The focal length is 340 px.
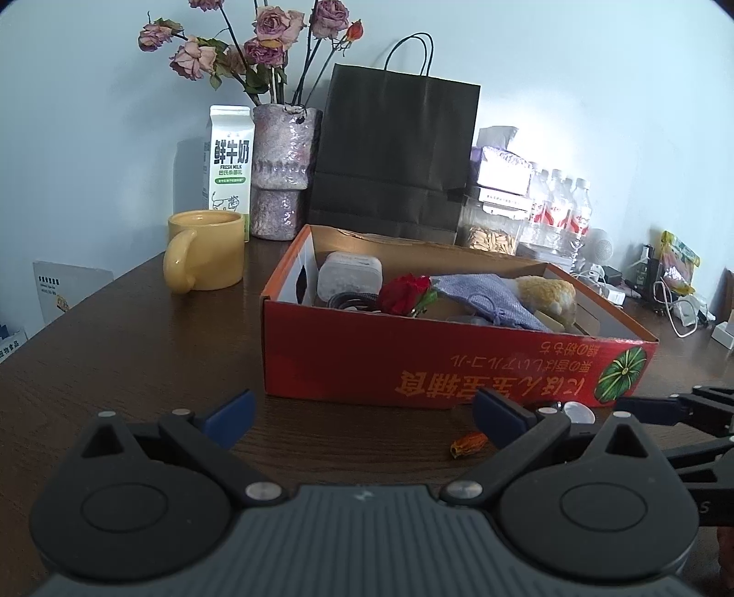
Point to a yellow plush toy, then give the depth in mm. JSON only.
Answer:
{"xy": [548, 294], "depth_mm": 323}

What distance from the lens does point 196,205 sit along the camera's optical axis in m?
0.671

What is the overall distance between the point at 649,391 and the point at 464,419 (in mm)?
258

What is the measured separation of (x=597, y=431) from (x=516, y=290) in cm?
31.2

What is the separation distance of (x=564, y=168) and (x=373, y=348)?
2.221 feet

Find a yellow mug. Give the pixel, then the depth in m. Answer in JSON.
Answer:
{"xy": [207, 257], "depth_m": 0.341}

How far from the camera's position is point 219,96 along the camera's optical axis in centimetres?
57.4

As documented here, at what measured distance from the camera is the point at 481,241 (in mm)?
565

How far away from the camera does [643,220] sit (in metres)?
0.641

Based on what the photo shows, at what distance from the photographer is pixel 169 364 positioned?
0.232 metres

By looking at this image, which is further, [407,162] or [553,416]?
[407,162]

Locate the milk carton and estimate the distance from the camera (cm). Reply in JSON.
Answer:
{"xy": [230, 165], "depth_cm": 48.1}

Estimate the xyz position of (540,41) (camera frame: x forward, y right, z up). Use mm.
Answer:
(494, 377, 568)

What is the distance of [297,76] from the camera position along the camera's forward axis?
0.528 m

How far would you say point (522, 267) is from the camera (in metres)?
0.425

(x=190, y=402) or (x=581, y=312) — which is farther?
(x=581, y=312)

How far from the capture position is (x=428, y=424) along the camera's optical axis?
0.712 feet

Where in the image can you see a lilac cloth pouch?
(482, 300)

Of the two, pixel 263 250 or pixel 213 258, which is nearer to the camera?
pixel 213 258

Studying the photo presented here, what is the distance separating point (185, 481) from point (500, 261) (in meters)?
0.434

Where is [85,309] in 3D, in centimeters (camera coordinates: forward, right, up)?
(27.4, -29.7, -0.4)

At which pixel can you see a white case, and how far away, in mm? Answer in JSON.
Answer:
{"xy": [351, 277], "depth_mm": 336}
